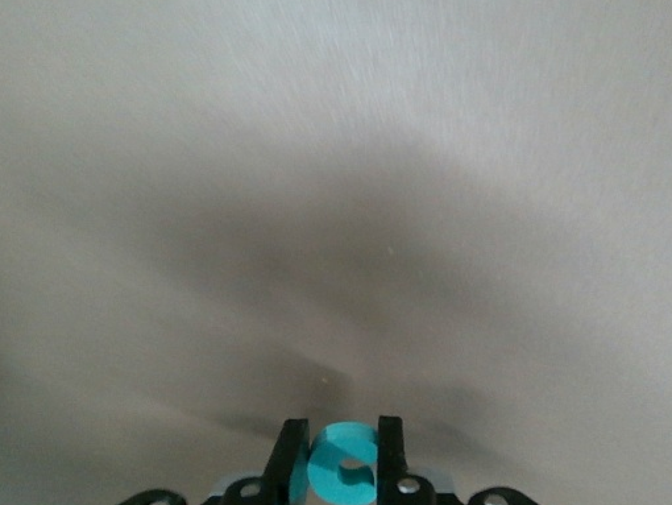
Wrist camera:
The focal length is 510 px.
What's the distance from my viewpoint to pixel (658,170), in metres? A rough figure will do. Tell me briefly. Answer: The z-distance from the camera to pixel (658,170) is 0.15m.
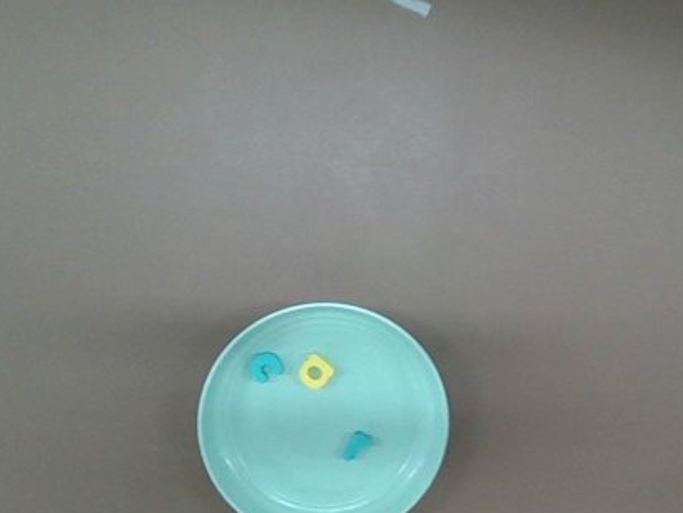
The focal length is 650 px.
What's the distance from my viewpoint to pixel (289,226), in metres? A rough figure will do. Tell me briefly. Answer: The z-distance from the camera to pixel (289,226) is 0.53m.
